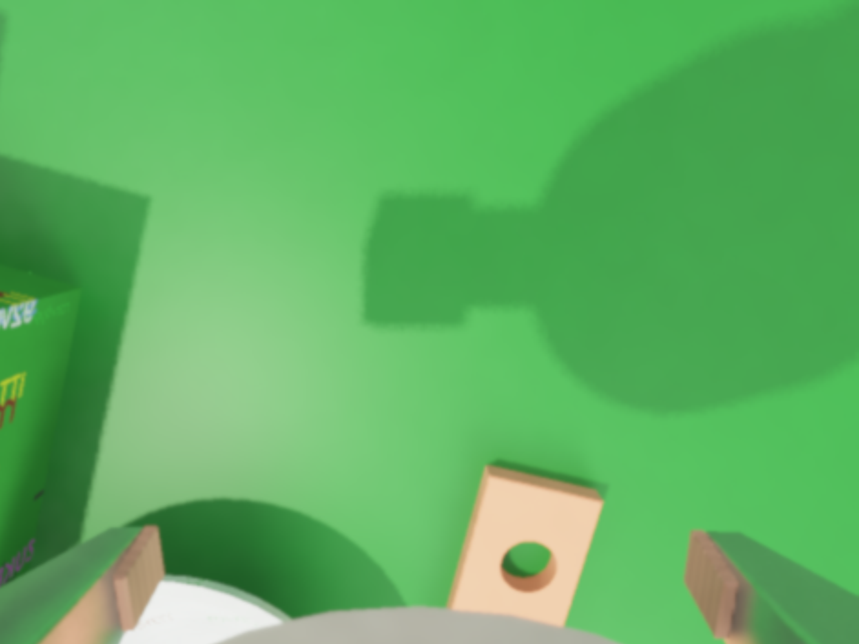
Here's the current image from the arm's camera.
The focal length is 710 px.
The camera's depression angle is 80°.
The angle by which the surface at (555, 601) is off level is 0°.
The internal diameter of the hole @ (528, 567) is 1.8 centimeters.
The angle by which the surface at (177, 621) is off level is 32°.
